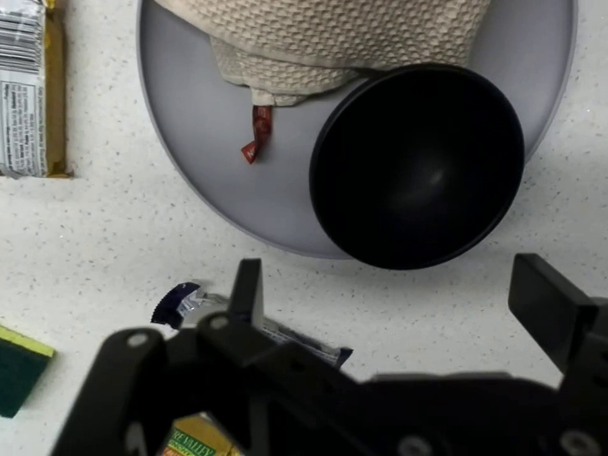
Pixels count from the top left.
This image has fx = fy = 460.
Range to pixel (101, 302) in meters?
0.354
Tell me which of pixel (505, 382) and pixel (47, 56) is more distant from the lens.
pixel (47, 56)
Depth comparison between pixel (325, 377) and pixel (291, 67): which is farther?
pixel (291, 67)
